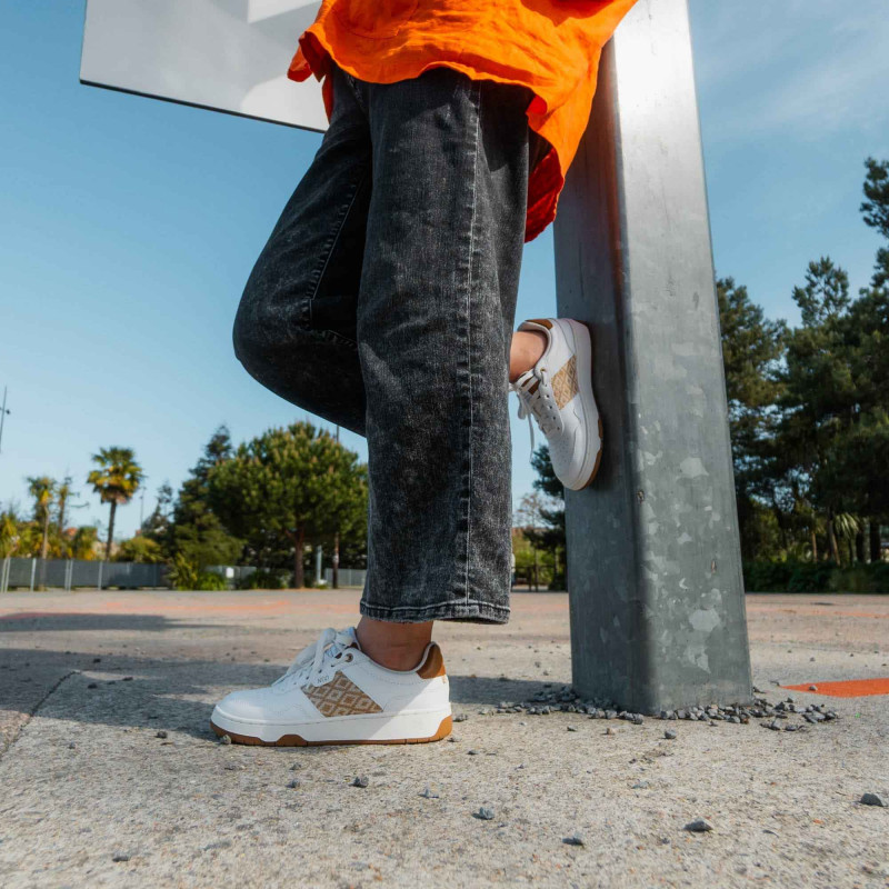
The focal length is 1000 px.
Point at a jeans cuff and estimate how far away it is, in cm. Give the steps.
Pixel: (439, 612)
Edges: (361, 612), (508, 612)
Size in pixels = 508 - 361 = 147 px
True size ≈ 16.4 cm
Depth = focal length * true size / size in pixels = 1000 * 16.4 / 147 = 111.6 cm
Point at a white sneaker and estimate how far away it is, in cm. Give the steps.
Pixel: (341, 700)
Edges: (215, 711), (446, 691)
Size in pixels = sqrt((446 - 215)^2 + (711 - 691)^2) = 232 px
True size ≈ 28.8 cm
Depth = focal length * true size / size in pixels = 1000 * 28.8 / 232 = 124.1 cm
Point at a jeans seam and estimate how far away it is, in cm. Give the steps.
Pixel: (468, 326)
Edges: (468, 601), (477, 81)
Size in pixels = sqrt((477 - 468)^2 + (601 - 81)^2) = 520 px
True size ≈ 62.6 cm
Depth = focal length * true size / size in pixels = 1000 * 62.6 / 520 = 120.4 cm
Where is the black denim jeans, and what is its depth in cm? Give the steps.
Pixel: (408, 326)
Edges: (395, 86), (426, 619)
Size in pixels = sqrt((426 - 395)^2 + (619 - 86)^2) = 534 px
True size ≈ 63.6 cm
Depth = focal length * true size / size in pixels = 1000 * 63.6 / 534 = 119.1 cm
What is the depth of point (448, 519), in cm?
113.5
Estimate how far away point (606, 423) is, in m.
1.503
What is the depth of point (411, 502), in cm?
114.6
